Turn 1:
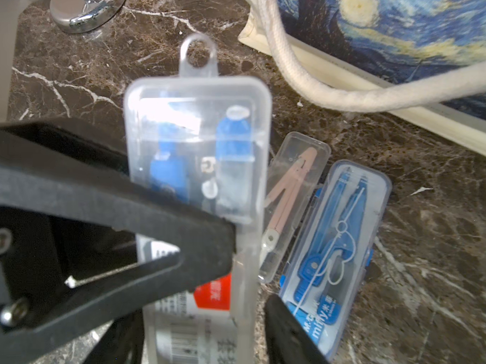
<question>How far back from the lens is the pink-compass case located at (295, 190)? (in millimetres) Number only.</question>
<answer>244</answer>
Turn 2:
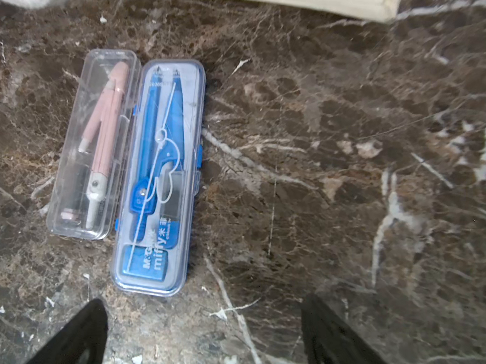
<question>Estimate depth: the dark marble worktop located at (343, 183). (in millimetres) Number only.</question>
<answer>177</answer>
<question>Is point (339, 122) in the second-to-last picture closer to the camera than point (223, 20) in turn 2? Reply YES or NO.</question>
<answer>NO</answer>
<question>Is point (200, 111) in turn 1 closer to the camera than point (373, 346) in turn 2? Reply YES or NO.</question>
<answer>YES</answer>
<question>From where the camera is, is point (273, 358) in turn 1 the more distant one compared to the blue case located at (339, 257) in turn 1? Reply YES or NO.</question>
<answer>NO</answer>
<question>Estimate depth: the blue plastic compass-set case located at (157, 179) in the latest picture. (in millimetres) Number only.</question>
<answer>155</answer>
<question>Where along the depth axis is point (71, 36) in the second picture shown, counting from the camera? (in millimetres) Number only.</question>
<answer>192</answer>
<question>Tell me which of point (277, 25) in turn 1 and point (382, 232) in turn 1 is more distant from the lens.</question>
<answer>point (382, 232) in turn 1</answer>
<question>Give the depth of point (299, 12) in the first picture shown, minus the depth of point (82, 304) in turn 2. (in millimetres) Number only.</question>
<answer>55</answer>
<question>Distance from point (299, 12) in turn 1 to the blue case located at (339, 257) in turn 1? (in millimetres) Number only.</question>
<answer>196</answer>
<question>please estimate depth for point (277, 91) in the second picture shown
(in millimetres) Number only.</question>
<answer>188</answer>
